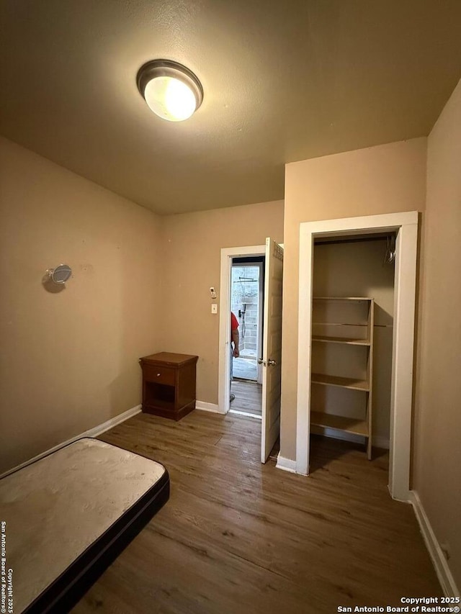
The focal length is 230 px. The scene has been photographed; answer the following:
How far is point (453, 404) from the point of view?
1.17 metres

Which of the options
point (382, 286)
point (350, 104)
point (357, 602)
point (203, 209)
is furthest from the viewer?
point (203, 209)

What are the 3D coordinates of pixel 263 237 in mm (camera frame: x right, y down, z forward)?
(391, -833, 2734)

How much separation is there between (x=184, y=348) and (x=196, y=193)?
1.96 m

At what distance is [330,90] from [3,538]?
117 inches

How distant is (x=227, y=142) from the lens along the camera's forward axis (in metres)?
1.70

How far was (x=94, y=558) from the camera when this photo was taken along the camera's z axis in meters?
1.16

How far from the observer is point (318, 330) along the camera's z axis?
8.33 feet

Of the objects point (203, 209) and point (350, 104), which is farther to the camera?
point (203, 209)

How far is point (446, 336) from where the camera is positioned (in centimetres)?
128

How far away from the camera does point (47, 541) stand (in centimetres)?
118

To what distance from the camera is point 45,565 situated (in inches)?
42.3

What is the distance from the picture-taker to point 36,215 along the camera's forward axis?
1903 mm

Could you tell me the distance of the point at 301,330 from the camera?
6.21ft

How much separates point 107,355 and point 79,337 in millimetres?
391

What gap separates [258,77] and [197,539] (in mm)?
2630

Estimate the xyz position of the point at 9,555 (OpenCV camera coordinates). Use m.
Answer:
(-1.07, 1.21, 1.11)

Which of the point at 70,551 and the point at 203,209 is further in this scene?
the point at 203,209

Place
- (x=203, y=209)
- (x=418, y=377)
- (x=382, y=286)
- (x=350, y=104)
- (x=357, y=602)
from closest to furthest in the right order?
(x=357, y=602) → (x=350, y=104) → (x=418, y=377) → (x=382, y=286) → (x=203, y=209)

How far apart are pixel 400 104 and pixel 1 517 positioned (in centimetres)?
329

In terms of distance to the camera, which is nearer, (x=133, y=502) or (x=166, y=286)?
(x=133, y=502)

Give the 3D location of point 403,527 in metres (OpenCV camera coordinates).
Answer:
(1.11, 1.41, 1.46)

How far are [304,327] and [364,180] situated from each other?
1207mm
